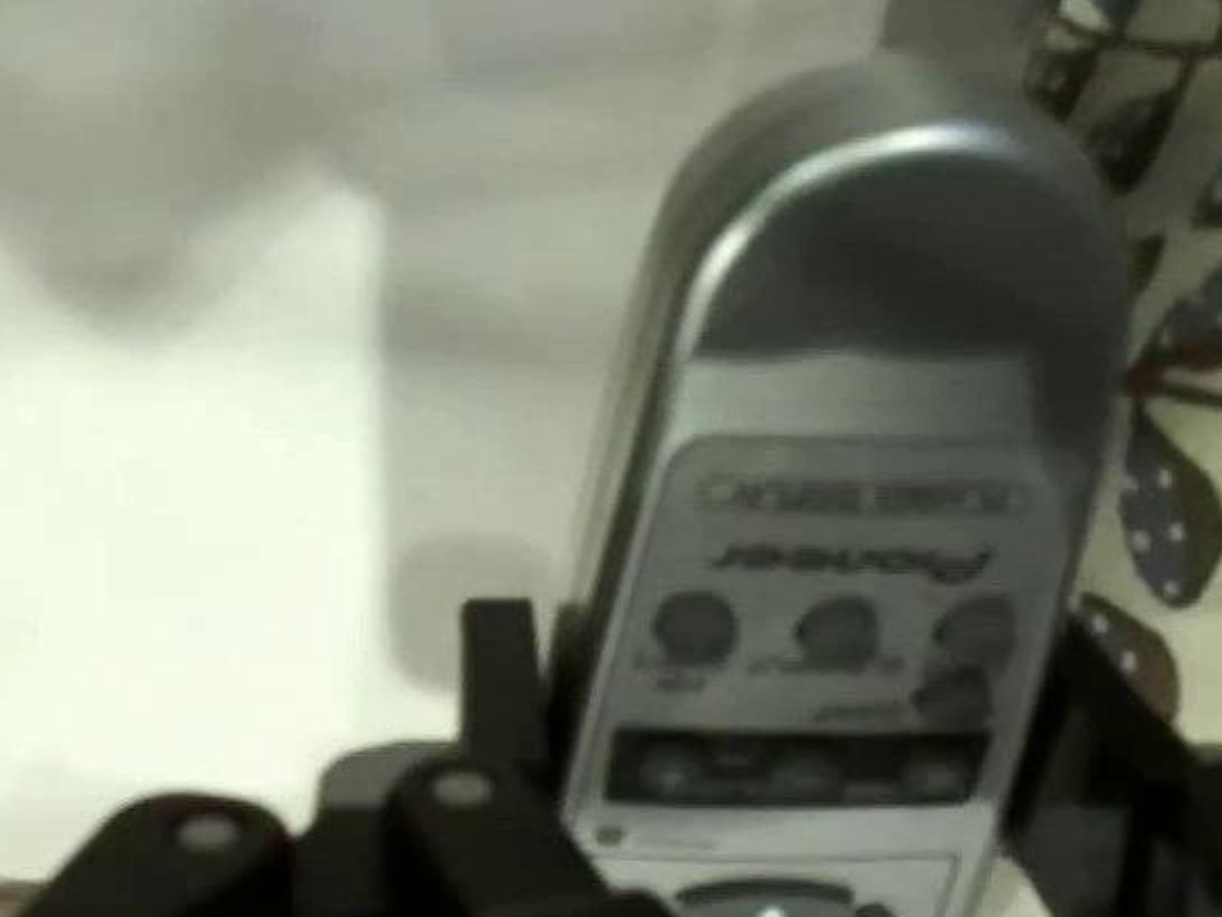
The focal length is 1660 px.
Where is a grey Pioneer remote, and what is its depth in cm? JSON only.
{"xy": [877, 317], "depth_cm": 12.9}
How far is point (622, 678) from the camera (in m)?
0.14
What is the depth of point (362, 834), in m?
0.13
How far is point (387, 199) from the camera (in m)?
0.29
